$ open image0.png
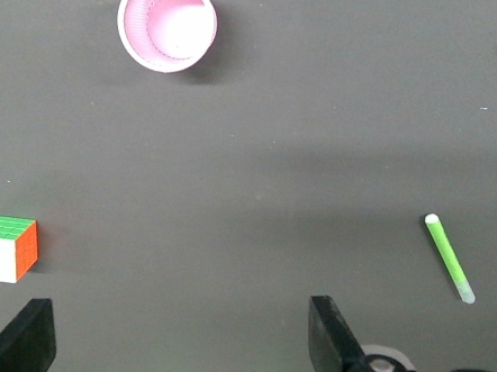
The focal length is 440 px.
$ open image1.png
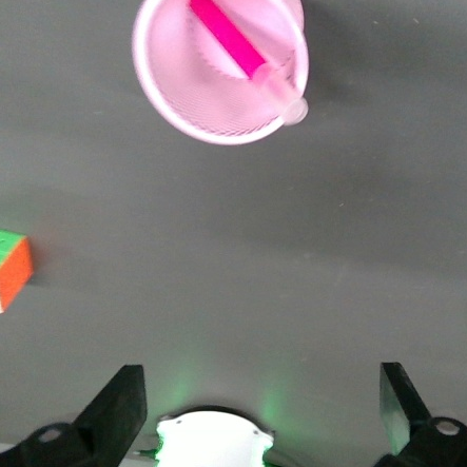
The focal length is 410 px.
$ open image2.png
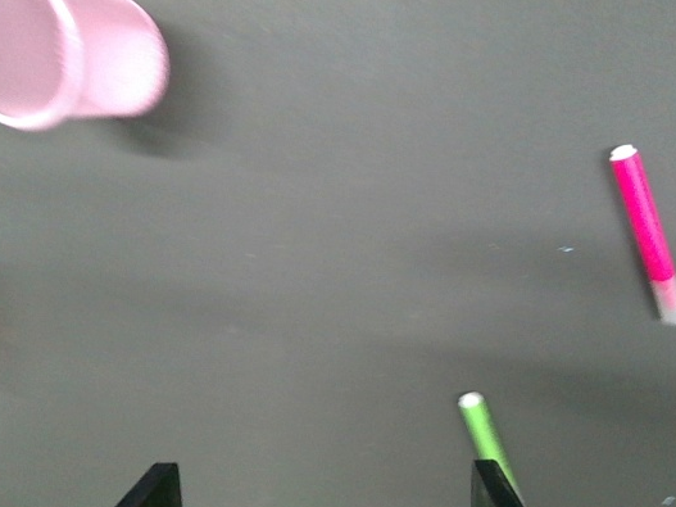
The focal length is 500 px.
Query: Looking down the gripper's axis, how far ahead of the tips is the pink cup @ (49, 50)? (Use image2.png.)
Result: Along the tool axis, the pink cup @ (49, 50) sits beyond the tool tip by 20.4 cm.
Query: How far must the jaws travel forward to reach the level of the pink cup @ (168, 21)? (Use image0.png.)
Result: The approach-axis offset between the TCP and the pink cup @ (168, 21) is 34.5 cm.
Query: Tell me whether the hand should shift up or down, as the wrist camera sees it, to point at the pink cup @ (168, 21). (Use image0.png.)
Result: To point straight at the pink cup @ (168, 21), the robot's hand shifts in its camera picture up.
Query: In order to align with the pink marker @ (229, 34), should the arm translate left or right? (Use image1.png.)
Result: To center on the pink marker @ (229, 34), the arm must translate left.
